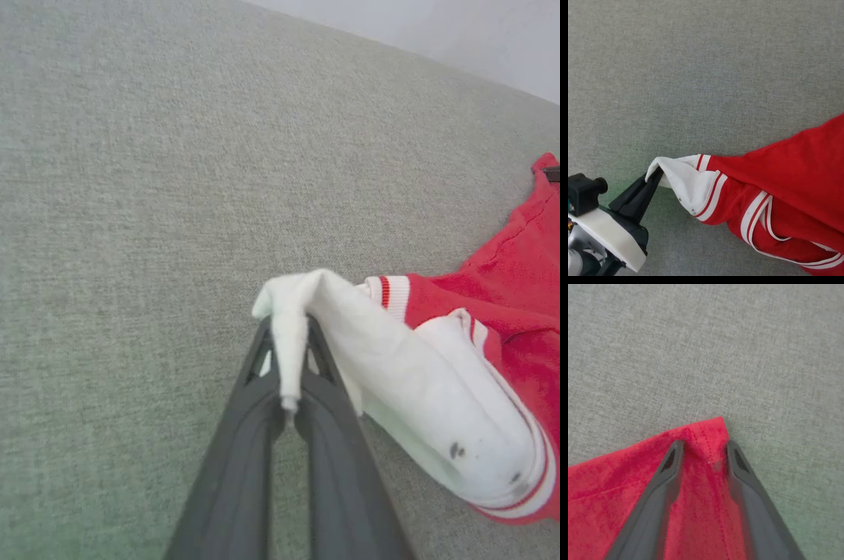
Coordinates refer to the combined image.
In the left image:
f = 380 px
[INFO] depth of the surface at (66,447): 10 cm
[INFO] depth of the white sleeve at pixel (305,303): 9 cm
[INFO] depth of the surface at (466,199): 22 cm
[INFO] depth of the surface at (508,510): 10 cm
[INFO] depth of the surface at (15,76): 16 cm
